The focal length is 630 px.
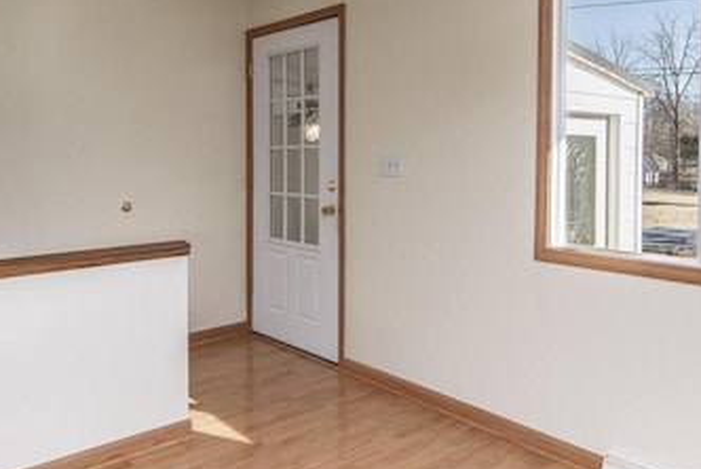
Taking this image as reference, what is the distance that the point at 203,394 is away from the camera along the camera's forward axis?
3.42 meters

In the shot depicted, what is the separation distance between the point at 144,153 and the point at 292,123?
0.95 m

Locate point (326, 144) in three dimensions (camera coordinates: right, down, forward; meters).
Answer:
(-0.15, -0.56, 3.81)

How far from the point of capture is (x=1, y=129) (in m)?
3.34

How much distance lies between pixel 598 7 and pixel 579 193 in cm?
78

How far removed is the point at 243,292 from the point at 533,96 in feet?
8.46

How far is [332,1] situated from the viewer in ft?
11.9

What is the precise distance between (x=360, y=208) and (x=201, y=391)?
1.31 m

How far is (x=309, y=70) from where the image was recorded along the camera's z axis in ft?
12.8

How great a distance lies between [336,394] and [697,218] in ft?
6.47

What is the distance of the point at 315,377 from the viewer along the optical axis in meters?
3.70

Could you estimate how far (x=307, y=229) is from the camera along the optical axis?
404 centimetres

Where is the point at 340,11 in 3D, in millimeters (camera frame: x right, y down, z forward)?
(-58, -1305, 3560)

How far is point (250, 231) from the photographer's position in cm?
446

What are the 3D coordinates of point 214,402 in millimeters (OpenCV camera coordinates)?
(-701, 844, 3315)

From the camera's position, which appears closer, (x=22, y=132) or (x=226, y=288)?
(x=22, y=132)

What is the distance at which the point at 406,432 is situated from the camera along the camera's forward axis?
3015 millimetres

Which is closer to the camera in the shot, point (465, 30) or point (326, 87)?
point (465, 30)

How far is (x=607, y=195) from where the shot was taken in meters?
2.64

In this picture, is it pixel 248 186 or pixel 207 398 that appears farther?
pixel 248 186

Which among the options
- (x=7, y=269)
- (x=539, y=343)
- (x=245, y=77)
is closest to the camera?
(x=7, y=269)

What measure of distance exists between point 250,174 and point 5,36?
68.2 inches

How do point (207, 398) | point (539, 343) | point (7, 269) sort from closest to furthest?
point (7, 269), point (539, 343), point (207, 398)
